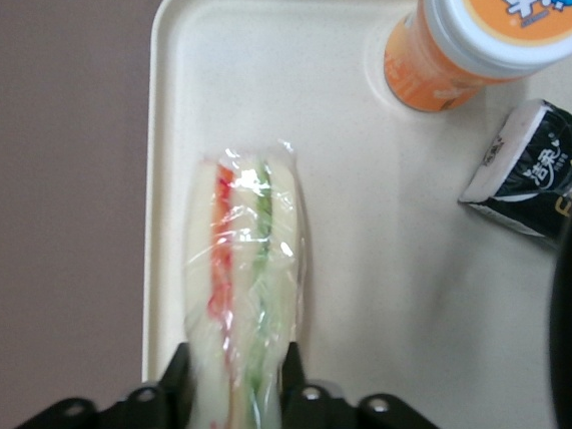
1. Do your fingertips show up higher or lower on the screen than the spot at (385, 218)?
Lower
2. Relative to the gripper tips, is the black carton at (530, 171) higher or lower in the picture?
Higher
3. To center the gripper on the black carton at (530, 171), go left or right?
Right
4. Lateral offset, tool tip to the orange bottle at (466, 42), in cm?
Right 7.2 cm
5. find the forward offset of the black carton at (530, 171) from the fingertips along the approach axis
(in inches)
~0.9 in
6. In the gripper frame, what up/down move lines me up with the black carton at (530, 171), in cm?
Up 7.5 cm
